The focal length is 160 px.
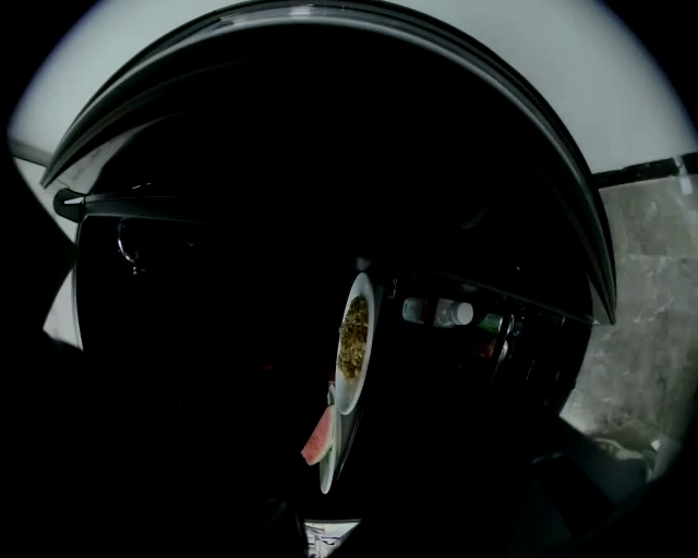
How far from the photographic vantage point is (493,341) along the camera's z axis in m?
0.307

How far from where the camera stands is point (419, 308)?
32.7 cm

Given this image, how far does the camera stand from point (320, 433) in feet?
0.559

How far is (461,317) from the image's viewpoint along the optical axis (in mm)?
235
